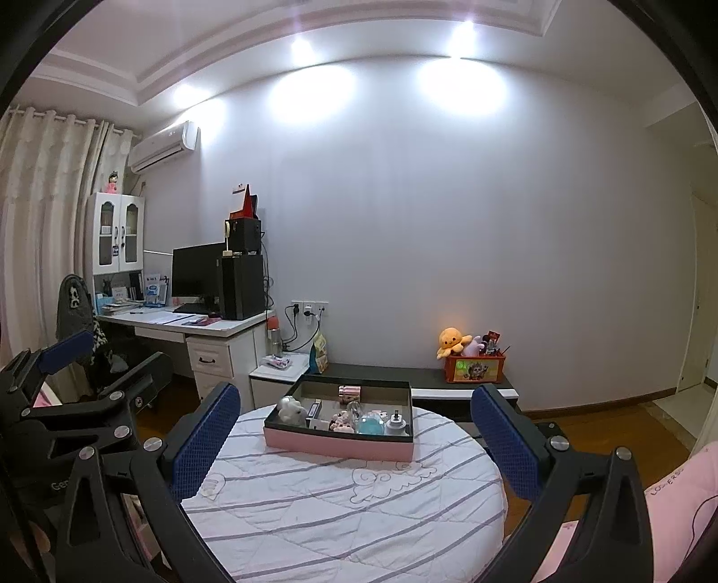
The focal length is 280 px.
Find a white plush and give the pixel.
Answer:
(291, 411)

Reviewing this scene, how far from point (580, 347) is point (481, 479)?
1.633 metres

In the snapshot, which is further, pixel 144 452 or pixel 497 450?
pixel 497 450

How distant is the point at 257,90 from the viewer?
4.971 feet

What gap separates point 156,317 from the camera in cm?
146.4

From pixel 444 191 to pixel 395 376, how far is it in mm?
1073

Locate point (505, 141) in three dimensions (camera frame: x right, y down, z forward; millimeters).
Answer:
(925, -1009, 1279)

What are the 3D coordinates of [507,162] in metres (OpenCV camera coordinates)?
(0.922, -0.868, 1.299)

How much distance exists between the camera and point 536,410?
1474 millimetres

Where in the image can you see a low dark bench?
(386, 375)

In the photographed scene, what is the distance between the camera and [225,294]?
4.588 feet

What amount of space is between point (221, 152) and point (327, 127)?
32.38 inches

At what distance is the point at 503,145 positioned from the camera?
1.284 m

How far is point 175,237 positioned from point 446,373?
215.9cm

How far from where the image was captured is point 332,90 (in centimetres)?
142.5

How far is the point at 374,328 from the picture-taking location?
160.5 cm

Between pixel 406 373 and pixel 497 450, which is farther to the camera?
pixel 406 373

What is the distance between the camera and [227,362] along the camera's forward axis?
1.237 m
